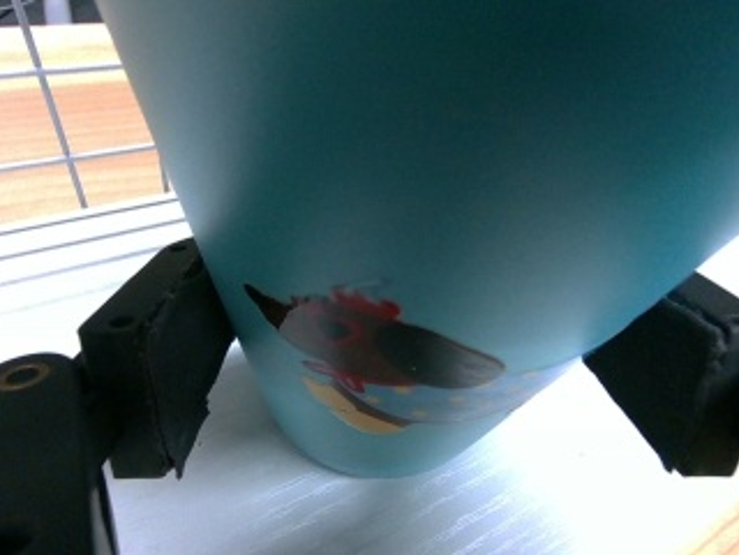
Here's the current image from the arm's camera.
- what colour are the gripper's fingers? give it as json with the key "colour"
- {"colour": "black"}
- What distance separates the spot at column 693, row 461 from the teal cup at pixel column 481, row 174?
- Roughly 2.7 in
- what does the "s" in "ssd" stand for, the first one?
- solid
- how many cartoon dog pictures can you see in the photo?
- there's just one cartoon dog picture.
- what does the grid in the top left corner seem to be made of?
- it looks like it's made of metal wire.
